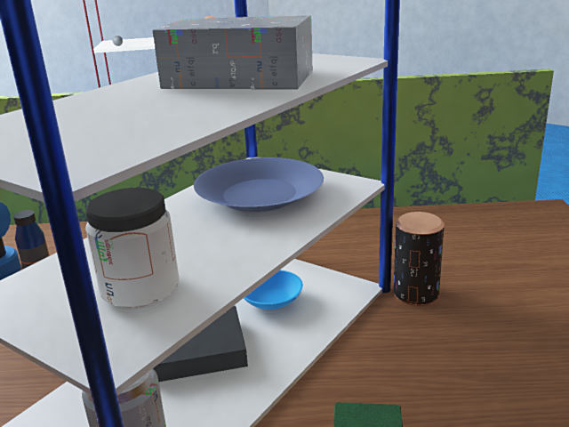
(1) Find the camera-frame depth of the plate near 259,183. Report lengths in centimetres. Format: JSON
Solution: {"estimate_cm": 82.3}
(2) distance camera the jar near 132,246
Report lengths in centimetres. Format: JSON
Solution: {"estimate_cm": 52.9}
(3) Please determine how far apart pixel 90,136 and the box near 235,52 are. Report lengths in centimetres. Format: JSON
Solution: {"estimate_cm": 19.2}
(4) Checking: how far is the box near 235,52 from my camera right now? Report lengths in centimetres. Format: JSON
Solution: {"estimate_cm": 61.8}
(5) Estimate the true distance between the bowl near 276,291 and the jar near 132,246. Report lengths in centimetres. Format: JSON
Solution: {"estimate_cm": 38.1}
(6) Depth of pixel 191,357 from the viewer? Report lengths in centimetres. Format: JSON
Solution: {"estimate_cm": 71.3}
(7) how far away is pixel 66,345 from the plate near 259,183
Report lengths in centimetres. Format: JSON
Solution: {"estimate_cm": 37.9}
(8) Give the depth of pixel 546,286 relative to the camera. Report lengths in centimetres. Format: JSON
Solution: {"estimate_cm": 87.7}
